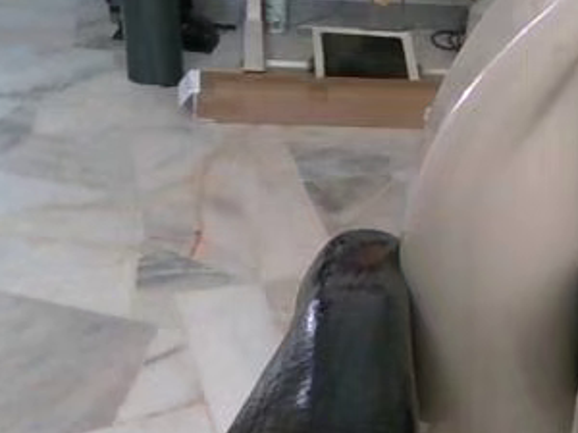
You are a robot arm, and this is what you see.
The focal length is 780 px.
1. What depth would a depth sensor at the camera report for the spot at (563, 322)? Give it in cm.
Roughly 8.1 cm from the viewpoint.
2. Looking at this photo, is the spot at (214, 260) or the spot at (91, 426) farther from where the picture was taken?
The spot at (214, 260) is the farther one.
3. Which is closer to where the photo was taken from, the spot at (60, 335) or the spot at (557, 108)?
The closer one is the spot at (557, 108).
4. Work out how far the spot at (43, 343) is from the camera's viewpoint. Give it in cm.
Roughly 112.3 cm from the viewpoint.
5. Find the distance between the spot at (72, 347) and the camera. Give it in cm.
Its depth is about 112.0 cm.
